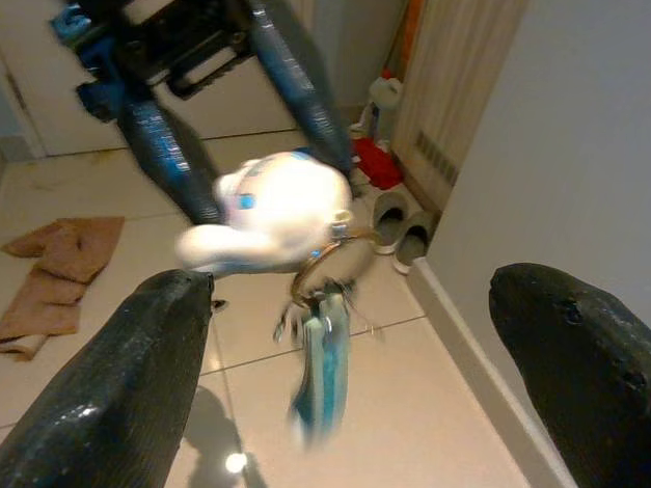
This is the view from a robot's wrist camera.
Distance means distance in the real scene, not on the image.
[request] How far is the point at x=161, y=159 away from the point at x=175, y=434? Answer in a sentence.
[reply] The actual distance between the point at x=161, y=159 and the point at x=175, y=434 is close to 3.2 inches.
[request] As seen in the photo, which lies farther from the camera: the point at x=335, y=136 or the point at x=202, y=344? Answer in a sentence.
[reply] As for the point at x=335, y=136 and the point at x=202, y=344, the farther away is the point at x=335, y=136.
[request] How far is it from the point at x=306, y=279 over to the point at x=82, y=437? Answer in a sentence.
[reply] The straight-line distance between the point at x=306, y=279 and the point at x=82, y=437 is 2.6 inches.
